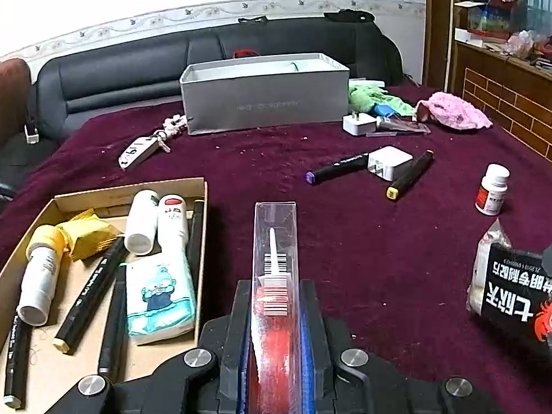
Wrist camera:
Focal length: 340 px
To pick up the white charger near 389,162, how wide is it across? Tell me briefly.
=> Around 4.9cm, I'd say.
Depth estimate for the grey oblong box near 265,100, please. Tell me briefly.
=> It's about 56.0cm away.
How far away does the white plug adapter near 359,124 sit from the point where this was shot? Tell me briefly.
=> The white plug adapter near 359,124 sits about 54.0cm away.
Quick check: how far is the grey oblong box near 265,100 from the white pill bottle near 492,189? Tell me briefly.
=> I'd say 37.9cm.
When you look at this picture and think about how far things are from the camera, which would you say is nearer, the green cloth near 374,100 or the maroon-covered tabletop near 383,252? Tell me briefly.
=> That's the maroon-covered tabletop.
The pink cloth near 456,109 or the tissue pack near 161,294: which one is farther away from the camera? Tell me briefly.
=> That's the pink cloth.
